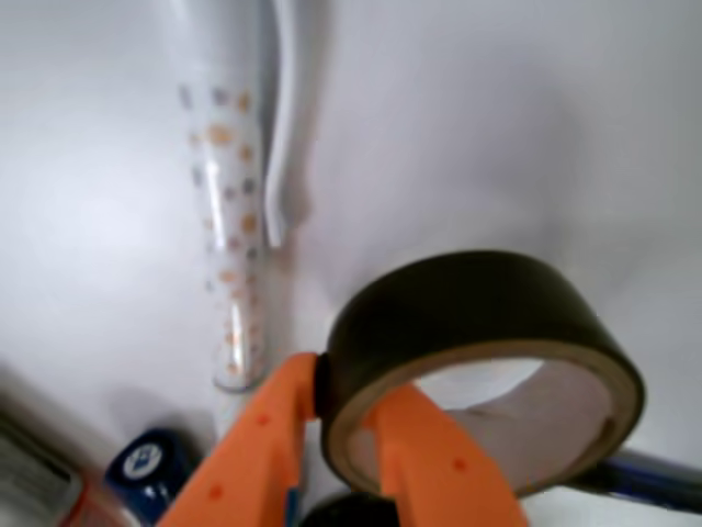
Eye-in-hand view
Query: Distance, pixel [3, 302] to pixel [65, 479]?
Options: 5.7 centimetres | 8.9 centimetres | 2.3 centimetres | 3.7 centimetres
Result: 5.7 centimetres
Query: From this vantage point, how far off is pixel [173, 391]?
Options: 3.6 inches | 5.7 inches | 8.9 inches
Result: 3.6 inches
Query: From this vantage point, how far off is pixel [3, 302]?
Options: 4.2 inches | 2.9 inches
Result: 2.9 inches
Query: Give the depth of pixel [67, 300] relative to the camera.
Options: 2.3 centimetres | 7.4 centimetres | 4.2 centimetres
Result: 7.4 centimetres
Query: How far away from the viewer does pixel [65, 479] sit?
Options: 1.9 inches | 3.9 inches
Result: 3.9 inches
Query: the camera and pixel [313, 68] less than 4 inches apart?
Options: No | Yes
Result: Yes
